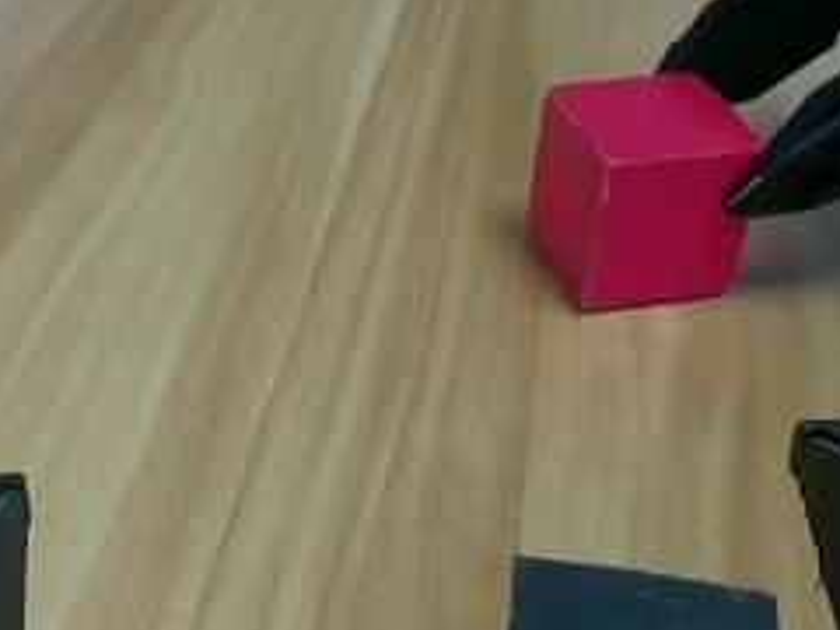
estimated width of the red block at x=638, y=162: 47mm
